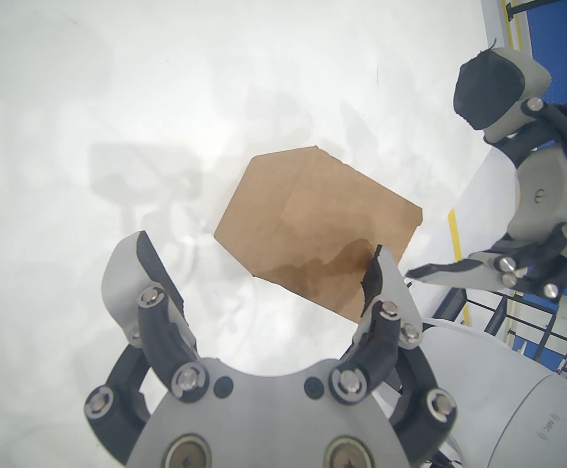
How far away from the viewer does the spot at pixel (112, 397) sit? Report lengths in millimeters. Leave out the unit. 61
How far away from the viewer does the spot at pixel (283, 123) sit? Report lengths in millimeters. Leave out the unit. 187
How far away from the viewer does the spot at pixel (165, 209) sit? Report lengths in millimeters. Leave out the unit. 159
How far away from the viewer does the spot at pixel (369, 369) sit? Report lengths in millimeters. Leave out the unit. 61
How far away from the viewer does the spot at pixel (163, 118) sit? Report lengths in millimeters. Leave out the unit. 143
